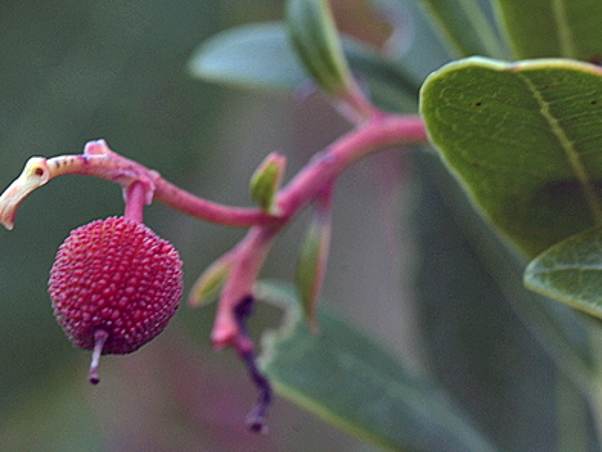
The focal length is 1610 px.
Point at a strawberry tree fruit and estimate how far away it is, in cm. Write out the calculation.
Position in the image: (114, 287)
Edge pixels: (89, 379), (140, 222)
Size in pixels = √((140 - 89)² + (379 - 222)²) = 165 px
Physical size ≈ 1.4 cm
Depth = focal length × physical size / size in pixels = 1610 × 1.4 / 165 = 13.7 cm
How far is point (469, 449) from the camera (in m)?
0.189
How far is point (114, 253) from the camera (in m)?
0.133
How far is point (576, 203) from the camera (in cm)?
15.2
